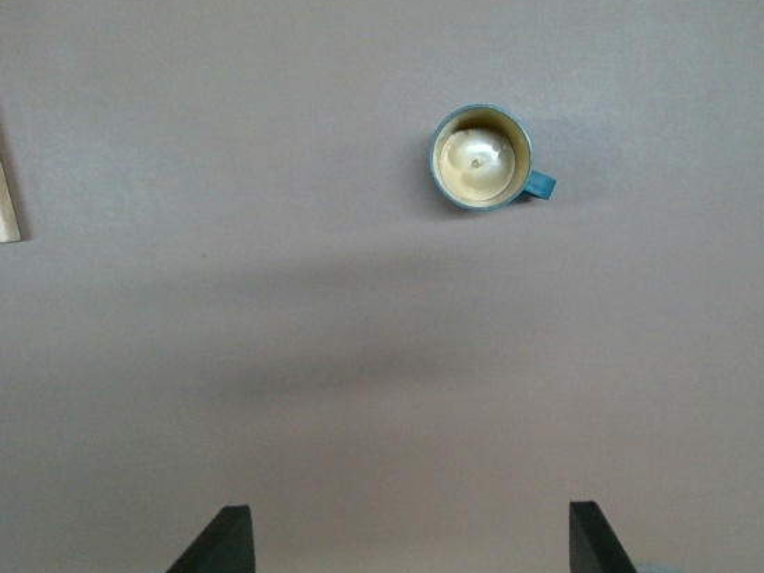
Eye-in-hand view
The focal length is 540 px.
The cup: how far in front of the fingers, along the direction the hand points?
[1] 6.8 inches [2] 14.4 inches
2
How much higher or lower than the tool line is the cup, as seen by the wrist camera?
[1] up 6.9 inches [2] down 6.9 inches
1
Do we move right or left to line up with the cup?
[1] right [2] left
1
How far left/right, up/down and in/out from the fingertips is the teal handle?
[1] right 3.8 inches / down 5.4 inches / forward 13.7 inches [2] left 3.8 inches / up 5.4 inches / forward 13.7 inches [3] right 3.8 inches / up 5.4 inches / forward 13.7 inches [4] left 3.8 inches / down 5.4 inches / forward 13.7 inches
3
